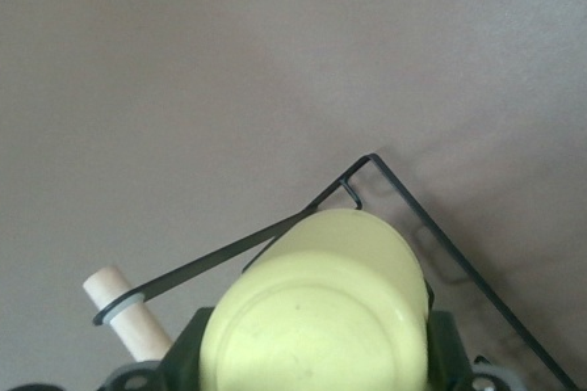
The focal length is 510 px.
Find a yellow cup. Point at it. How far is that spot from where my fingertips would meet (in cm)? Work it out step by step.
Where the fingertips would meet: at (328, 333), depth ≈ 16.4 cm
Yellow cup: at (313, 344), depth ≈ 12.7 cm
Forward = object depth - fingertip depth = 12.7 - 16.4 = -3.7 cm
Right of the fingertips ≈ -0.1 cm
Down from the fingertips ≈ -1.1 cm
Straight-line distance = √(forward² + right² + down²) = √((-3.7)² + (-0.1)² + (-1.1)²) = 3.9 cm
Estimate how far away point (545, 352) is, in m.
0.30
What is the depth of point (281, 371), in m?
0.13
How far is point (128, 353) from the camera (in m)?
0.41
